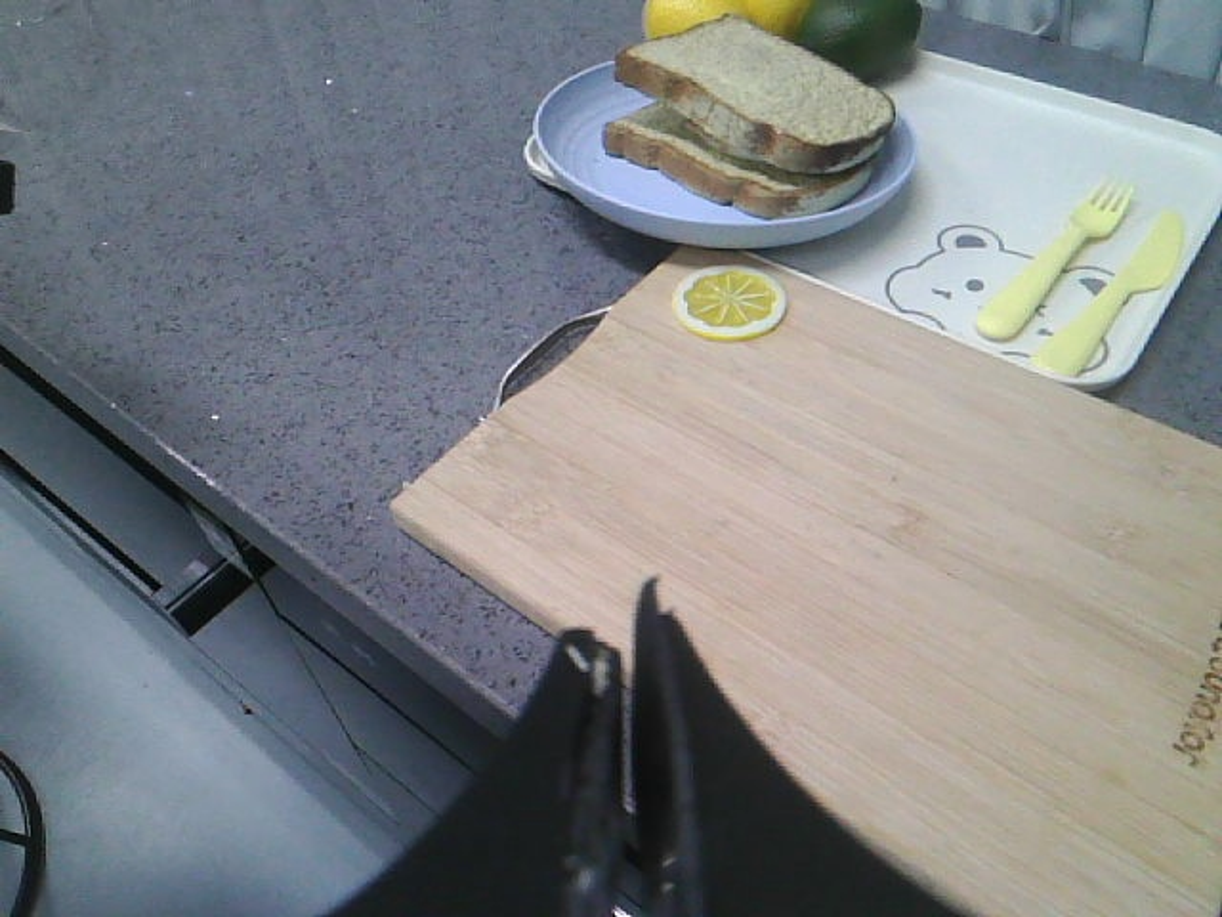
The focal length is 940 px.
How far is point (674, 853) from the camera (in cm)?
7.1
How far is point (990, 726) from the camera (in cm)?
33.1
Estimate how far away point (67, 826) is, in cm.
121.1
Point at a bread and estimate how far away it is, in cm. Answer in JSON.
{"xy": [770, 104], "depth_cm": 52.1}
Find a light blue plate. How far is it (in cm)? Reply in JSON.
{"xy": [638, 199], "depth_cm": 55.2}
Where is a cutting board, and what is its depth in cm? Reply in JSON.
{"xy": [936, 562], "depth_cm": 37.7}
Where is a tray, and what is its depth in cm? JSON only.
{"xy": [1016, 148], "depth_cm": 59.6}
